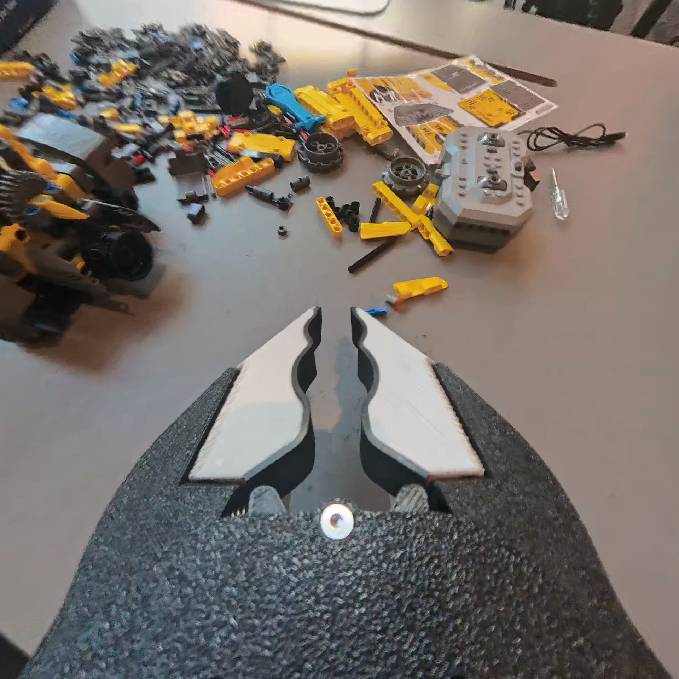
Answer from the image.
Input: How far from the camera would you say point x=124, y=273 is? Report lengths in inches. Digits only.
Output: 6.9
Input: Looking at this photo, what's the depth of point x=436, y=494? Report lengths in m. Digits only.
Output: 0.062
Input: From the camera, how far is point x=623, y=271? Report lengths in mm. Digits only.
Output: 216
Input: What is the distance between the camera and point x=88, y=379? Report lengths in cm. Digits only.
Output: 17.2
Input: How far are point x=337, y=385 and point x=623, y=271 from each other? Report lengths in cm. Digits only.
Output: 23.4
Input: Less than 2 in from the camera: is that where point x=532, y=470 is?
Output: no
